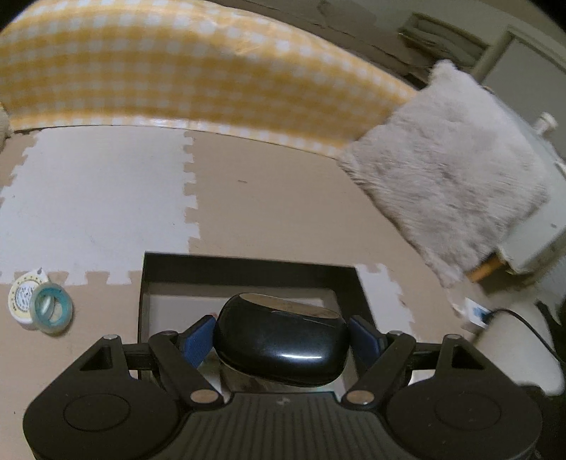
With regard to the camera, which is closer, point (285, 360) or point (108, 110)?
point (285, 360)

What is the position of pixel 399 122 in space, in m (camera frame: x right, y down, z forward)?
(0.236, -0.271, 0.441)

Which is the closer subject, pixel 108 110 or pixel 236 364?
pixel 236 364

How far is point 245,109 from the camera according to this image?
408mm

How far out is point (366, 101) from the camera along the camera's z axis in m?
0.42

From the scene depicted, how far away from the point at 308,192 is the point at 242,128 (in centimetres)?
17.8

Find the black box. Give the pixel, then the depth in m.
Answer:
[247,269], 0.229 m

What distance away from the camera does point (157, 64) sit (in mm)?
275

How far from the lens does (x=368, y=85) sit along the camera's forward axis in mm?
391

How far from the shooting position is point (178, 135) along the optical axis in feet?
1.28

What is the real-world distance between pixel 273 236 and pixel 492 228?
0.41 metres

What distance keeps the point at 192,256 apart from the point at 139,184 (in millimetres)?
183

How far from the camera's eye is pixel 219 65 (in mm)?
307

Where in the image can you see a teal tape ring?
(51,309)

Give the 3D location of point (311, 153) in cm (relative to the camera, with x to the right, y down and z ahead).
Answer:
(6.2, -22.1, 52.4)

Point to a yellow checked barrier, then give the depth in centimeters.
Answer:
(177, 78), 31.2 centimeters

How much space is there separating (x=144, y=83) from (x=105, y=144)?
0.11 m

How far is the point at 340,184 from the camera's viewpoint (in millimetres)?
495

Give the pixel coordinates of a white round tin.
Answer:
(22, 300)

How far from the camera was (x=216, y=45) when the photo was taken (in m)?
0.27

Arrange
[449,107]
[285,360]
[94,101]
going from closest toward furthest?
[285,360] → [94,101] → [449,107]

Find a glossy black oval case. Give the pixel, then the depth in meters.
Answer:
[278, 344], 0.120 meters
